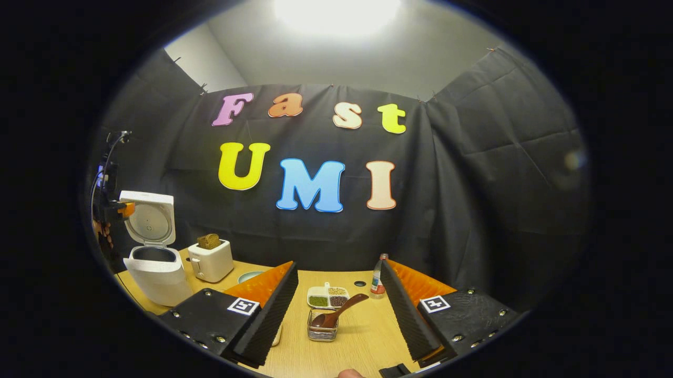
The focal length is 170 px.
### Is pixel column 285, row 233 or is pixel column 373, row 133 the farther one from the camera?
pixel column 373, row 133

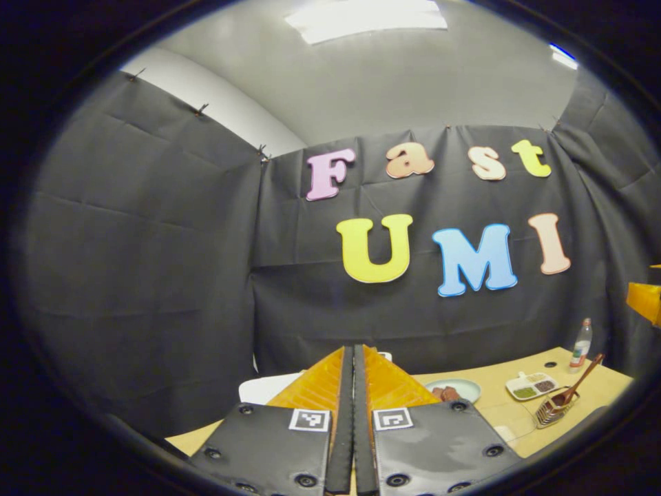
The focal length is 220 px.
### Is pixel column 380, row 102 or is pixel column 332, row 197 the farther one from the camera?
pixel column 380, row 102

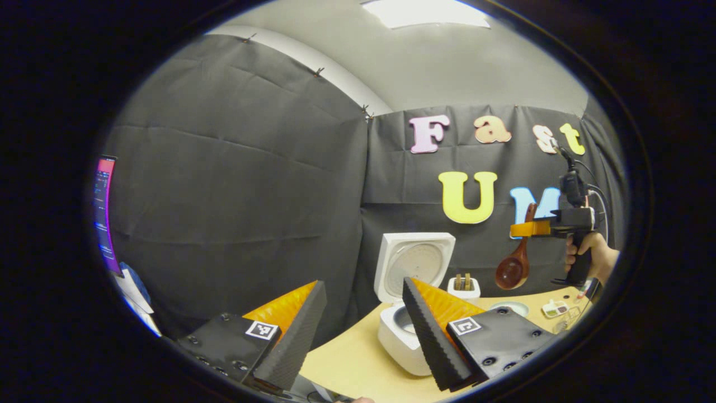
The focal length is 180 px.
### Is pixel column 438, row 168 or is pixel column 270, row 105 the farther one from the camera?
pixel column 438, row 168

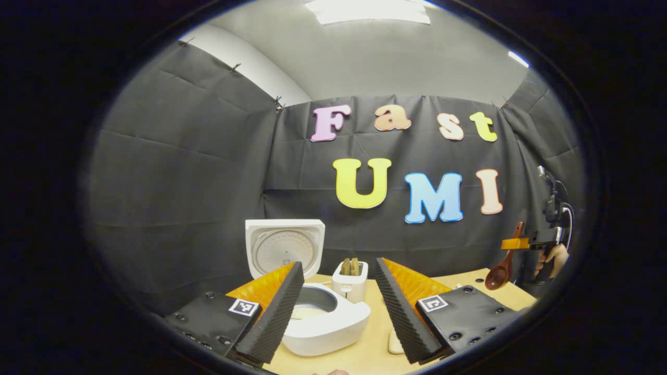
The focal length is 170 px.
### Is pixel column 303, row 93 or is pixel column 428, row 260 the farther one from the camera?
pixel column 303, row 93

